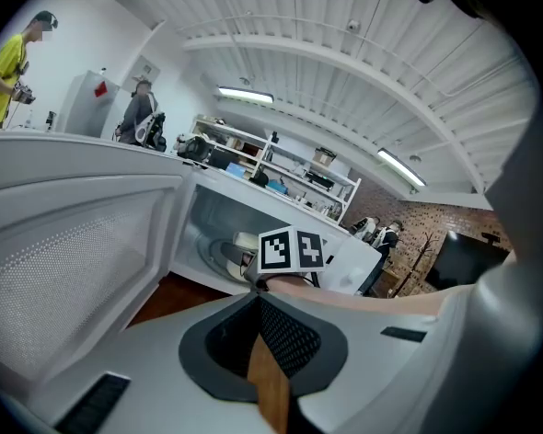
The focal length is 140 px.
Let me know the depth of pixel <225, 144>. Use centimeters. Roughly 323.8 cm.
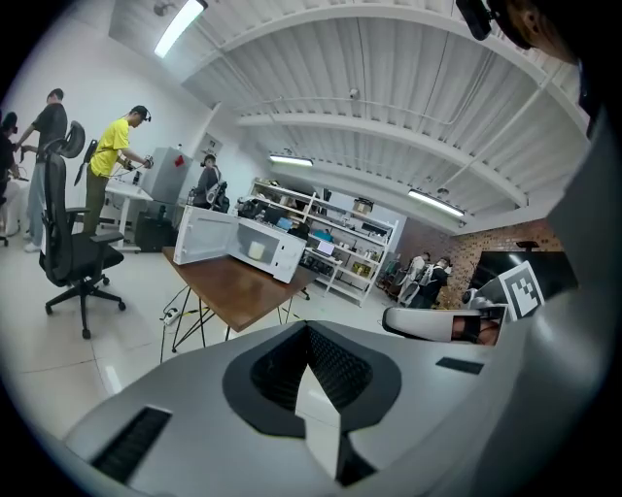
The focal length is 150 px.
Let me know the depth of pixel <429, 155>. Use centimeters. Roughly 171.0 cm.
